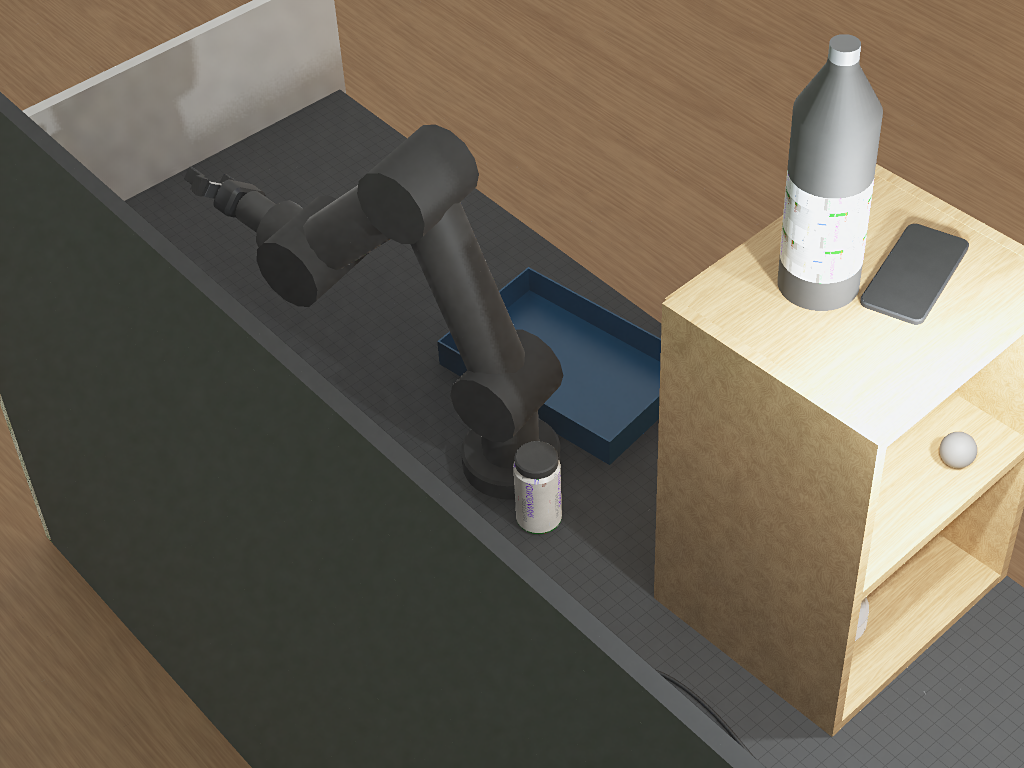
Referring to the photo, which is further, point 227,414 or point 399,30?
point 399,30

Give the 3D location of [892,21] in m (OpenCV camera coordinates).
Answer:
(0.897, -0.854, 4.241)

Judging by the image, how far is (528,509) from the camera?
7.685 feet

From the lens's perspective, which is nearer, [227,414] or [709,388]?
[709,388]

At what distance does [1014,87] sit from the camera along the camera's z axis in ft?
13.271

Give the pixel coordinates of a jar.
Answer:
(537, 487)

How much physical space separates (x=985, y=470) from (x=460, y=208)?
2.298 ft

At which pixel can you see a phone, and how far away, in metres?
(914, 274), 1.937 metres

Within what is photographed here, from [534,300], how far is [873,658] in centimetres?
78.8

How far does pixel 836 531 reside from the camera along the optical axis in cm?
191.1

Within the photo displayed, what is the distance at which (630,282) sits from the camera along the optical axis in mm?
3643

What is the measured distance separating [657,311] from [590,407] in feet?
3.525

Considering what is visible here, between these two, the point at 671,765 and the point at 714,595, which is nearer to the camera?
the point at 671,765

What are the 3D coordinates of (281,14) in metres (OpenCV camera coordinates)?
(-0.373, -0.597, 2.910)

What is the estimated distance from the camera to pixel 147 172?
2.901 m

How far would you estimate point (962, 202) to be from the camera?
12.388 ft

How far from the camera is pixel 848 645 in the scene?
201.9 centimetres

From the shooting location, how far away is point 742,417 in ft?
6.337

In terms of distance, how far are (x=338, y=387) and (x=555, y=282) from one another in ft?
1.169
